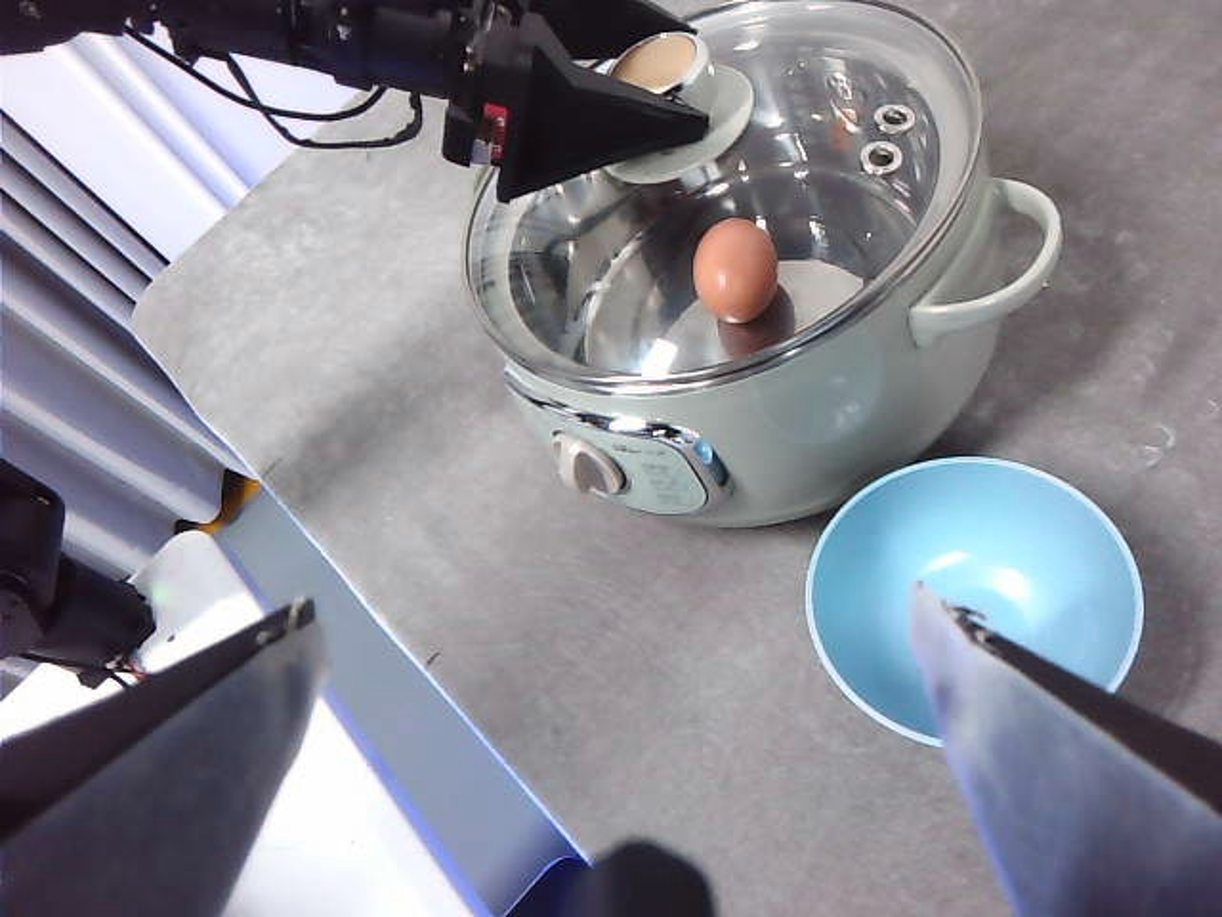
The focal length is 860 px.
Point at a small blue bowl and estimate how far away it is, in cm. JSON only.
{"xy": [999, 535], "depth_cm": 37.4}
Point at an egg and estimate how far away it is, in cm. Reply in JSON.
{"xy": [736, 253], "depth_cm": 41.9}
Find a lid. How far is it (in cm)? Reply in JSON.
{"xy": [850, 163], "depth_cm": 43.2}
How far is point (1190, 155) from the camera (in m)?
0.468
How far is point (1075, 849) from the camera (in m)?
0.096
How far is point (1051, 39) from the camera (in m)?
0.554
